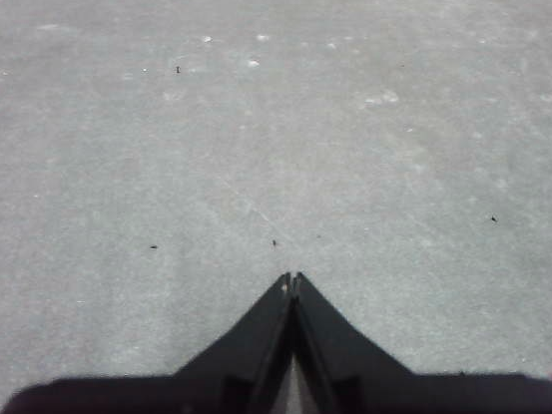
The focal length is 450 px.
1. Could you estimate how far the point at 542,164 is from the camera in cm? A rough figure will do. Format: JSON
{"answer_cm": 35}
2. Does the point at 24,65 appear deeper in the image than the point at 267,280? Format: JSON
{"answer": true}
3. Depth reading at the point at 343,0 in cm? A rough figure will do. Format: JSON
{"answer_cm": 64}
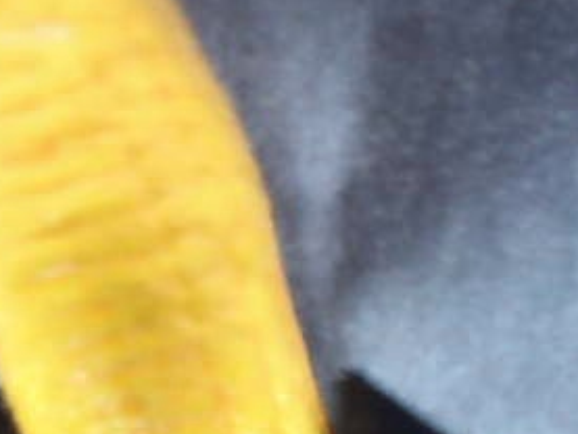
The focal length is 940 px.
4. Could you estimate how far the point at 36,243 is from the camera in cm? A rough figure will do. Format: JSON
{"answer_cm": 10}
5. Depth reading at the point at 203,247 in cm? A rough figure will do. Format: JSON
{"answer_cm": 10}
